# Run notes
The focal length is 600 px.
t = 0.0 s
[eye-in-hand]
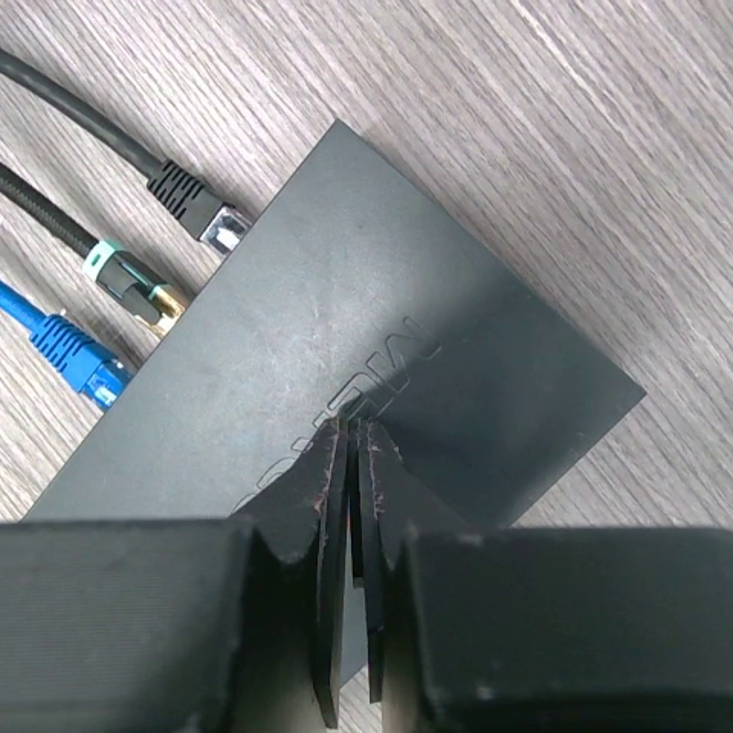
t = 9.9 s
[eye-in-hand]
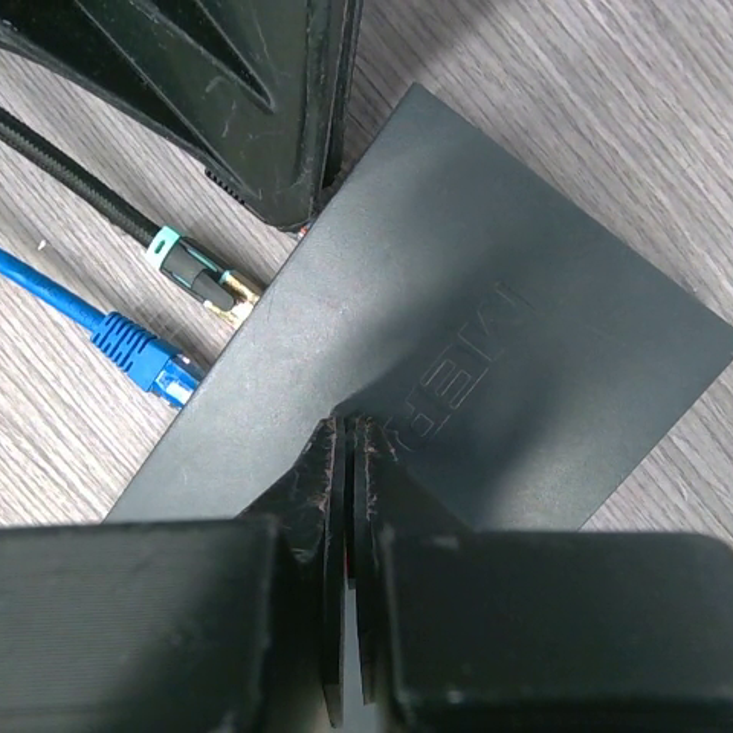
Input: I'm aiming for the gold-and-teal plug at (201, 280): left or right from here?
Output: Should be left.
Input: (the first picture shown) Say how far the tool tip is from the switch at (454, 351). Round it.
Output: That's about 3cm.
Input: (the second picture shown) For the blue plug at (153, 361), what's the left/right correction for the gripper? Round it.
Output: Roughly 5cm left for the blue plug at (153, 361).
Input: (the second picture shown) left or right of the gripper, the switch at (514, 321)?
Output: Right.
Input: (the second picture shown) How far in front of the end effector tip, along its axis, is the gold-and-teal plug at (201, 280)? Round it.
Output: 3cm forward.
